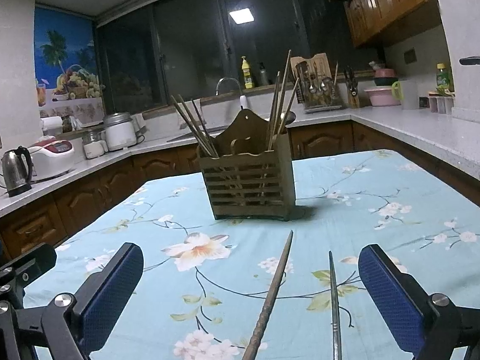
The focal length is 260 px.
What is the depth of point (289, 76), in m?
1.897
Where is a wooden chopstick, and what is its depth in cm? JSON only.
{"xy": [251, 351], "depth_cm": 18.0}
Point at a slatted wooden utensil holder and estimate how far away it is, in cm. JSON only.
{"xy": [244, 183], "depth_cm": 42.8}
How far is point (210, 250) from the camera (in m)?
0.363
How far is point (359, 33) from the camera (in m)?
1.556
